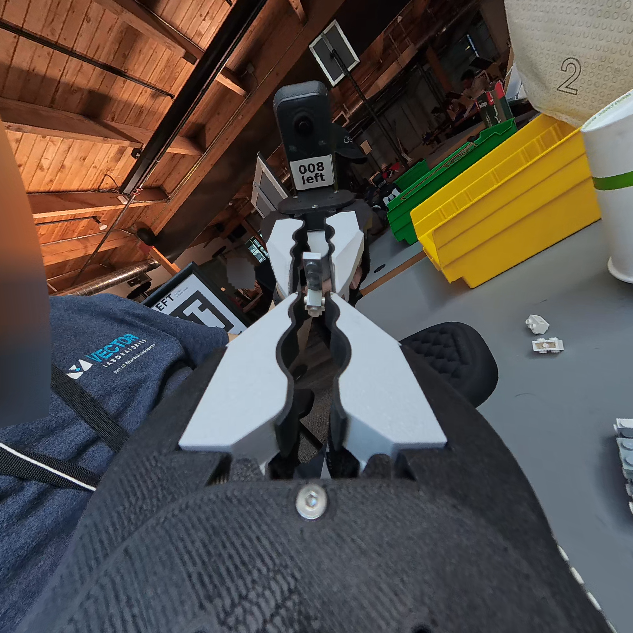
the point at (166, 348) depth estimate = 0.35 metres.
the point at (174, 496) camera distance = 0.05 metres.
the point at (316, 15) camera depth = 3.70 metres.
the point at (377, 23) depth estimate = 3.67 metres.
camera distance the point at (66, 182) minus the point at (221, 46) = 0.64 metres.
